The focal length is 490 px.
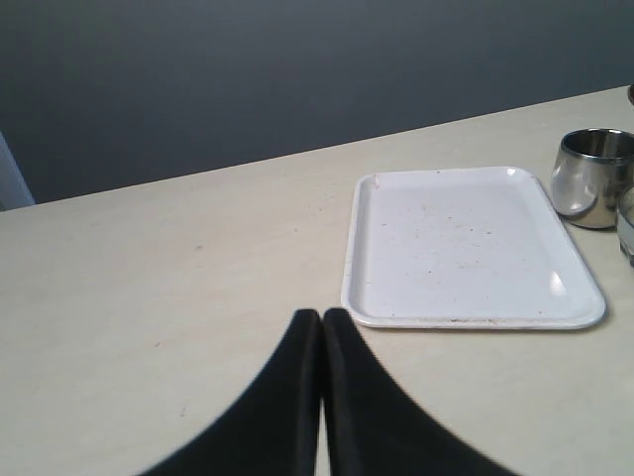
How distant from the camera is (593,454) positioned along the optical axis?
11.16 inches

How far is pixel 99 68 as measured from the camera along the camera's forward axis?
2.657ft

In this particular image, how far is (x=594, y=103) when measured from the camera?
74.7 centimetres

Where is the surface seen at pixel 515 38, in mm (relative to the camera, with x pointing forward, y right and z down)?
(909, 370, -328)

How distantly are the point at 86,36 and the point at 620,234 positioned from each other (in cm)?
78.2

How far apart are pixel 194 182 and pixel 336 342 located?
0.602 meters

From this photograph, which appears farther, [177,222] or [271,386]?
[177,222]

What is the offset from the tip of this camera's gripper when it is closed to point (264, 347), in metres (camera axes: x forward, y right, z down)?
(0.271, -0.042, 0.073)

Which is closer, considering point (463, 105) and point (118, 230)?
point (118, 230)

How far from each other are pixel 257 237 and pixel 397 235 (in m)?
0.152

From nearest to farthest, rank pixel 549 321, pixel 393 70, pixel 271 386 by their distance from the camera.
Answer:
pixel 271 386 → pixel 549 321 → pixel 393 70

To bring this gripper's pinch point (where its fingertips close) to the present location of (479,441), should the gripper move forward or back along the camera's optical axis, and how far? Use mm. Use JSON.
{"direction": "forward", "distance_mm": 180}

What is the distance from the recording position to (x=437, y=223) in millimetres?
511

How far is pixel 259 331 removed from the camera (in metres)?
0.407

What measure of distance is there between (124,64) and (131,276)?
45.9 centimetres

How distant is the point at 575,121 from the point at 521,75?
28.2 centimetres

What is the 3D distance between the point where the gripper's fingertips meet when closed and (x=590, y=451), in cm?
25.2

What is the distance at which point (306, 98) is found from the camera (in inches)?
34.97

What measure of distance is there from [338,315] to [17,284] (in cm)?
51.6

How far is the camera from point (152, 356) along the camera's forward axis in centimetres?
39.9

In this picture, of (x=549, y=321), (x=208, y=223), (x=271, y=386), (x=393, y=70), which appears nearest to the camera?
(x=271, y=386)

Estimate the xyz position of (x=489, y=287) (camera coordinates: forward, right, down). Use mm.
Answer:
(419, 150, 61)

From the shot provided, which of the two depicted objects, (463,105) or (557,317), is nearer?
(557,317)

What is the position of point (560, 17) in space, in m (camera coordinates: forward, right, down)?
(0.901, 0.448, -0.363)

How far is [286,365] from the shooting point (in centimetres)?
8.8

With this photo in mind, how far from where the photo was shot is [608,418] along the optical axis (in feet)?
0.994

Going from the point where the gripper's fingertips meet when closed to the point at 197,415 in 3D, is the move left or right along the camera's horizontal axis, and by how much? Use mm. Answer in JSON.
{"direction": "left", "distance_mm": 84}
